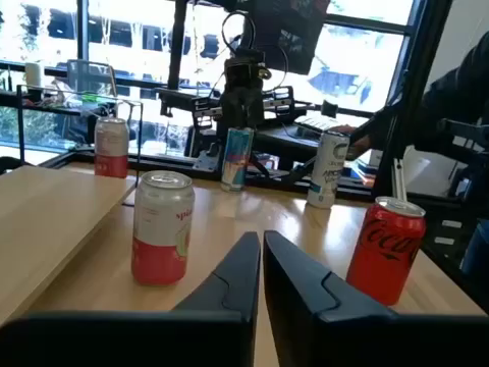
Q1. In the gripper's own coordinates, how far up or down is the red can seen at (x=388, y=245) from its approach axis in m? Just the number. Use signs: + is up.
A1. -0.131

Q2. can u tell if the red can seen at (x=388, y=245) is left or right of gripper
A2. right

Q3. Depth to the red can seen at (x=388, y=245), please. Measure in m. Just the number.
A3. 0.367

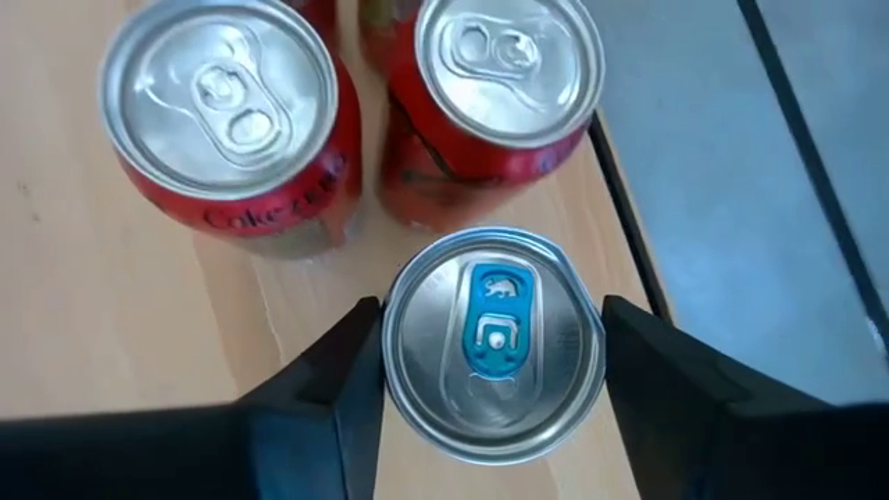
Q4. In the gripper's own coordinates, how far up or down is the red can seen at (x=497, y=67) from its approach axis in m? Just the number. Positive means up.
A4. 0.059

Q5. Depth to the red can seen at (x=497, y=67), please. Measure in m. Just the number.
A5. 0.122

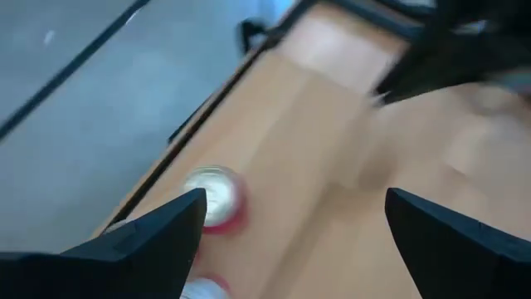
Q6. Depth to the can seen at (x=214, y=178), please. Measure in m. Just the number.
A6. 0.248

